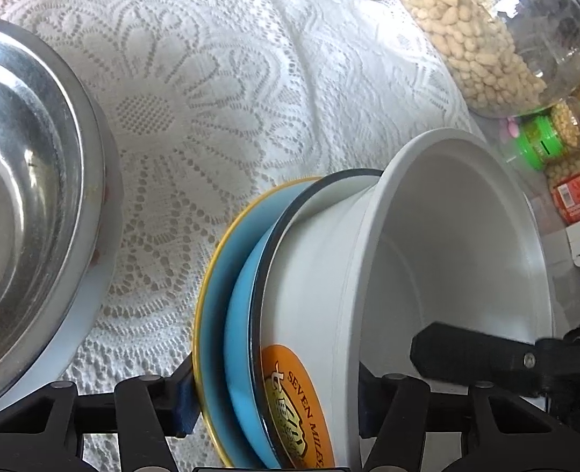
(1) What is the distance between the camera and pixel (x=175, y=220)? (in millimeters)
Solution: 205 millimeters
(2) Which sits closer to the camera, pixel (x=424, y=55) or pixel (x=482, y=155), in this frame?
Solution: pixel (x=482, y=155)
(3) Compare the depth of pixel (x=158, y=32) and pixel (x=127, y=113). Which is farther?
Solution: pixel (x=158, y=32)
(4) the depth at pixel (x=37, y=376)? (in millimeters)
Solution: 106 millimeters
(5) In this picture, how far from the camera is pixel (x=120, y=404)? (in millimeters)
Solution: 79 millimeters
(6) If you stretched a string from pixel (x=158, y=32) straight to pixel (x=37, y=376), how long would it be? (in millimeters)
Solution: 234 millimeters
